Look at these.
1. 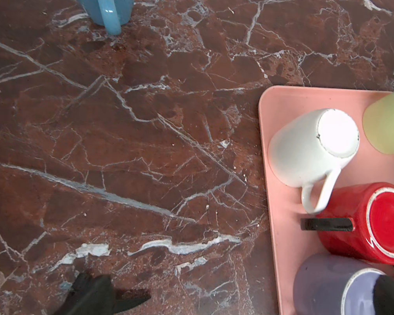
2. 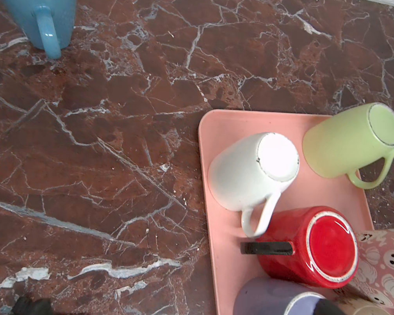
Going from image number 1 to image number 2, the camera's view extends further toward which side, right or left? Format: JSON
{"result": "right"}
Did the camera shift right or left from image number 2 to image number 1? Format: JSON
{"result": "left"}
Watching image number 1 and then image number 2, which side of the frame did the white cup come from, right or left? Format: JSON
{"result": "right"}
